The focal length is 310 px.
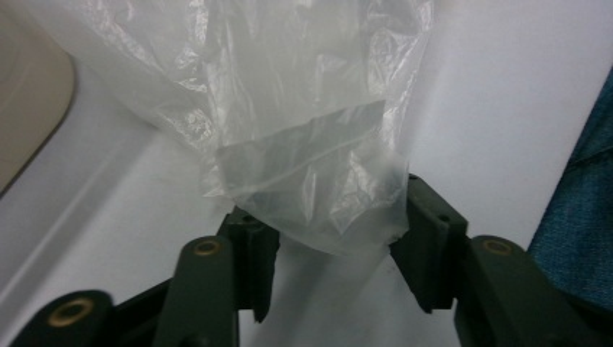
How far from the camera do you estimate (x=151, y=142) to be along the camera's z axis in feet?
0.399

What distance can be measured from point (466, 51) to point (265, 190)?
0.101 m

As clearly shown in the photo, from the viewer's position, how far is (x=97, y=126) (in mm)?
124

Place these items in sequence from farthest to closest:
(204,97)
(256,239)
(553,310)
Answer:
1. (204,97)
2. (256,239)
3. (553,310)

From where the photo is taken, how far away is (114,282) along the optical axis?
4.28 inches

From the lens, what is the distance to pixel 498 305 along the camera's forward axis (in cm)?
5.4

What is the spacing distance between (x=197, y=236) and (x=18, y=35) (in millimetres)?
87

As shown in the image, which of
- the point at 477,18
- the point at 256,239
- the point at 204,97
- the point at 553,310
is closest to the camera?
the point at 553,310

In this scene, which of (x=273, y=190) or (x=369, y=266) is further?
(x=369, y=266)

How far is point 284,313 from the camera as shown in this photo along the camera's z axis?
0.105m

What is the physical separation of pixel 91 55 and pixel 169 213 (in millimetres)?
56

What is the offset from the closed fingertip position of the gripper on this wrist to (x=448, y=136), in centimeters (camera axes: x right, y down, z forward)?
(4.2, -2.1, 0.1)

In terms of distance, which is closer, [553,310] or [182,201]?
[553,310]

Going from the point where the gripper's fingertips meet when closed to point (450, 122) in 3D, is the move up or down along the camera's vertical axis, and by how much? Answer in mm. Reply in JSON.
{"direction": "up", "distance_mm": 27}

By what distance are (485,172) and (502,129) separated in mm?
18

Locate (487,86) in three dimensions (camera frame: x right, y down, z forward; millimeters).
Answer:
(69, -33, 119)

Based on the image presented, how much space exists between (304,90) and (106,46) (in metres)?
0.060

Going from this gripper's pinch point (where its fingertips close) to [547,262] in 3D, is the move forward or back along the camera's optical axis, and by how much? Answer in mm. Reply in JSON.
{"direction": "forward", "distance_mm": 23}

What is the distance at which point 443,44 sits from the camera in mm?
124

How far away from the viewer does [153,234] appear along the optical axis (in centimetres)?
11.2

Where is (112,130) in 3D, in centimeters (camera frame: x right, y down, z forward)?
(-7.7, -1.7, 12.3)

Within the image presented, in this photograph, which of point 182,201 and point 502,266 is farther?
point 182,201

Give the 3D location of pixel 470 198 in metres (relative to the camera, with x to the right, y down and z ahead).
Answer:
(0.057, 0.009, 0.109)

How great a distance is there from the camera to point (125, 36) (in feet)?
0.309

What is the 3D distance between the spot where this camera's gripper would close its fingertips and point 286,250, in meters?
0.026

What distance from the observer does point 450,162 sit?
0.368ft

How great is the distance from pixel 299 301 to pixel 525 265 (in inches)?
2.67
